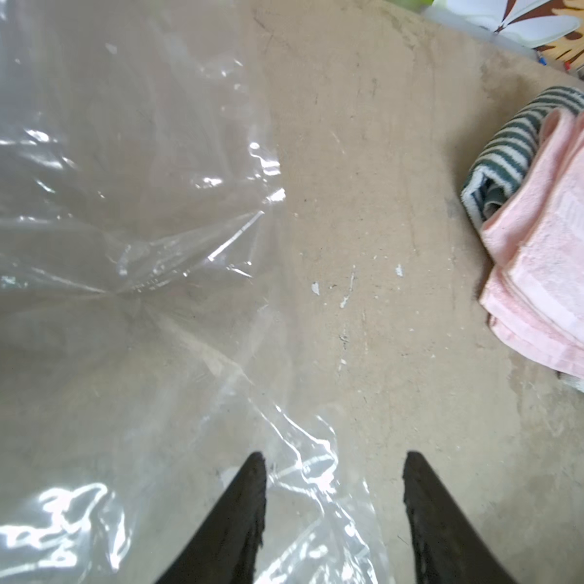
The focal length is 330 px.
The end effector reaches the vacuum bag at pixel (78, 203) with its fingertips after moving 0.126 m left, 0.051 m up and 0.095 m forward.
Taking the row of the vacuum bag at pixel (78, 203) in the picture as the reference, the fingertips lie below it.
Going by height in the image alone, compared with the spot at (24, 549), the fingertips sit higher.
